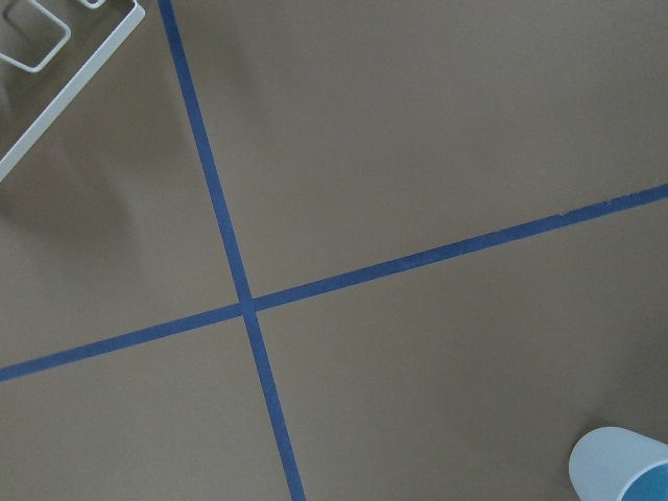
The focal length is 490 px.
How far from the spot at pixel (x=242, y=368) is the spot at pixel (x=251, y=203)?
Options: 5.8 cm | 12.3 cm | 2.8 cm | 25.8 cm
12.3 cm
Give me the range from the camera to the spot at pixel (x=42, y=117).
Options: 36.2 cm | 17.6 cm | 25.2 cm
36.2 cm
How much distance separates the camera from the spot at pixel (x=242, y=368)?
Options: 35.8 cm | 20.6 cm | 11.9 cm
35.8 cm
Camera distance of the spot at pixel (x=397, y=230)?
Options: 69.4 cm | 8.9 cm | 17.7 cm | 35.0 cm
35.0 cm
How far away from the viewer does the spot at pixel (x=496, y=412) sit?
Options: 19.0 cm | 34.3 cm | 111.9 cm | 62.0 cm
34.3 cm
